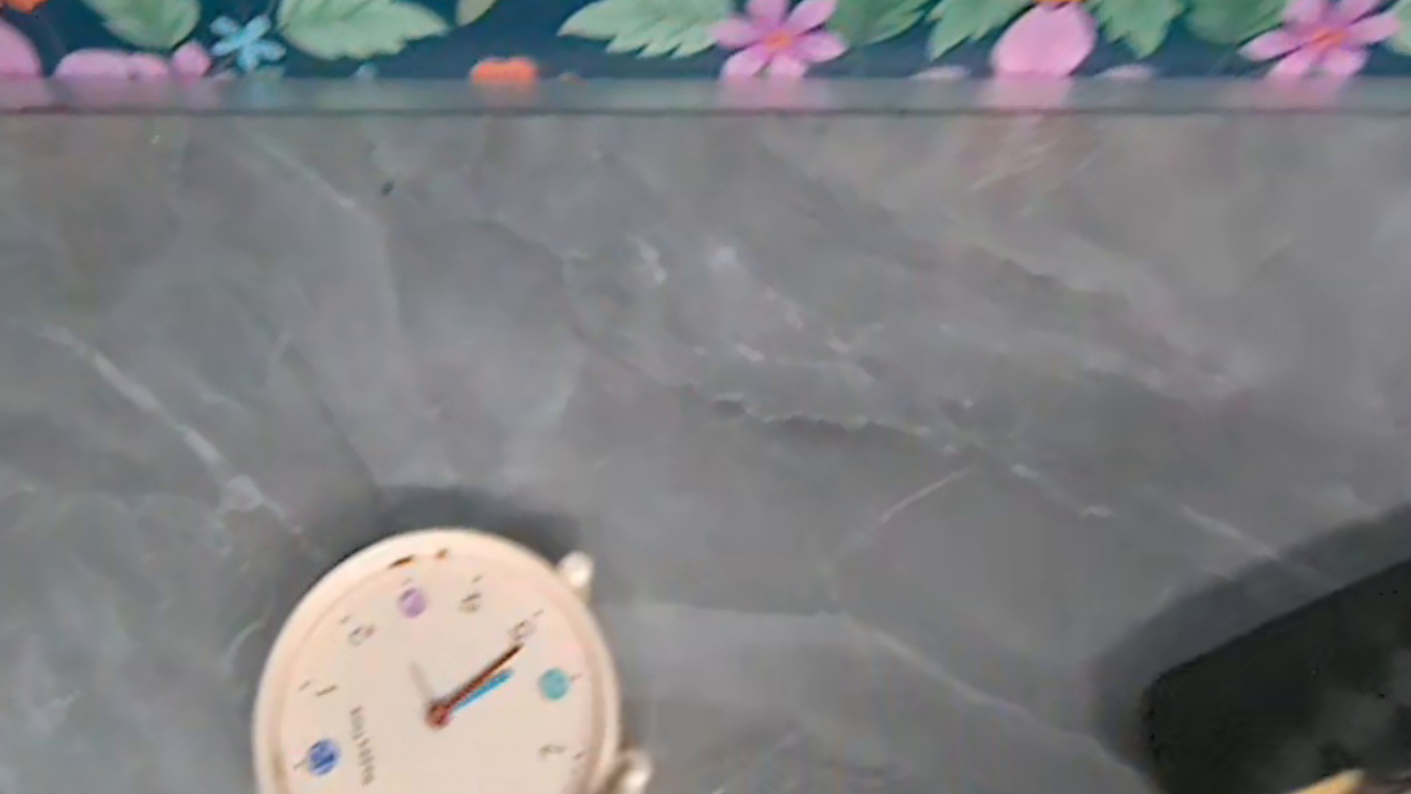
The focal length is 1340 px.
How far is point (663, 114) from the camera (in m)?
0.629
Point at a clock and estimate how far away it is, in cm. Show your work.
Location: (438, 685)
Edge pixels: (259, 694), (615, 765)
Apparent size = √((615 - 259)² + (765 - 694)²) = 363 px
True size ≈ 12.5 cm
Distance = focal length · true size / apparent size = 1340 · 12.5 / 363 = 46.1 cm
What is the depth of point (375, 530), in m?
0.527
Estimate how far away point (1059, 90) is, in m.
0.625
